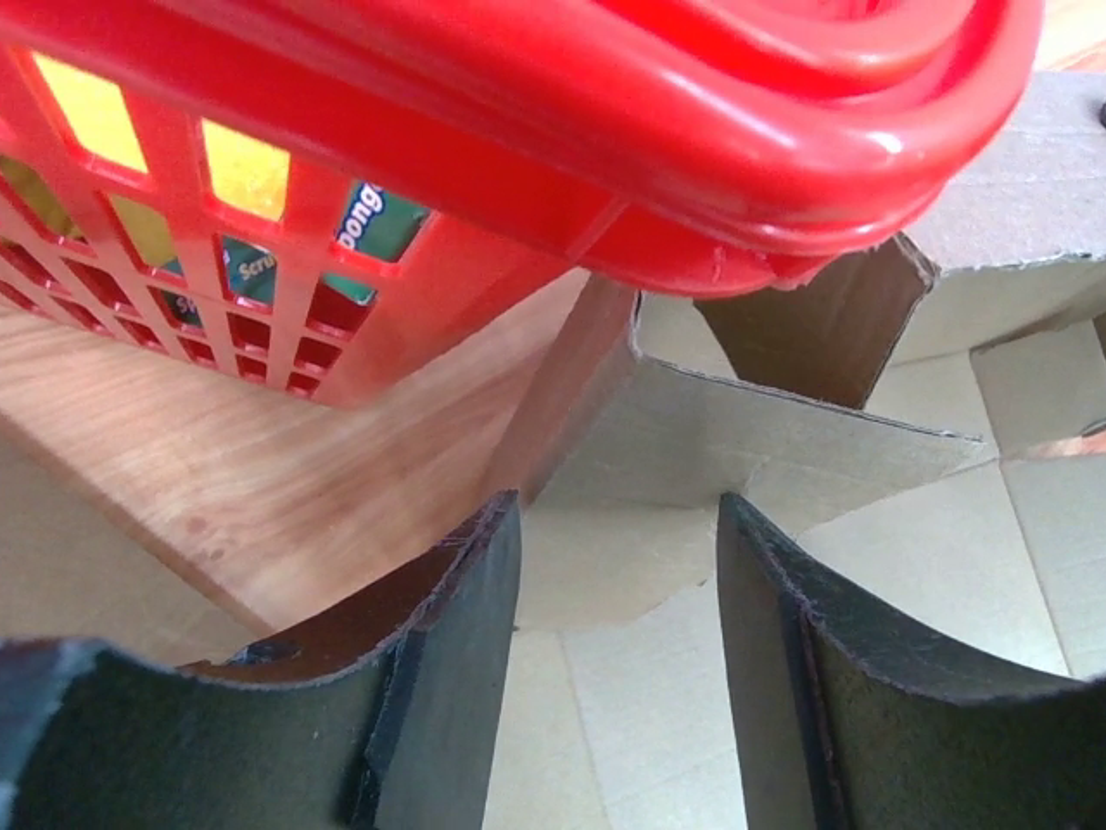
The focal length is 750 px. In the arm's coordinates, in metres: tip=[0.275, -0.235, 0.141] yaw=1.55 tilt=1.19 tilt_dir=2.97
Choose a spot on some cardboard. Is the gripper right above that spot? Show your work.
Cardboard: pixel (7, 562)
Going straight down, the gripper lands at: (605, 513)
Error right in the image ≈ -0.125 m
Error up in the image ≈ -0.010 m
Image right, in the arm's axes = (cos(yaw), sin(yaw)) = (cos(1.55), sin(1.55)) = (0.021, 1.000)
Image up, in the arm's axes = (-sin(yaw), cos(yaw)) = (-1.000, 0.021)
Move = error right · image right + error up · image up = -0.125 · (0.021, 1.000) + (-0.010) · (-1.000, 0.021) = (0.007, -0.125) m
Goal = tip + move = (0.275, -0.235) + (0.007, -0.125) = (0.282, -0.360) m
Distance to move = √(0.007² + (-0.125)²) = 0.125 m
Lined up (within 0.02 m)? 0.125 ≥ 0.02, so no
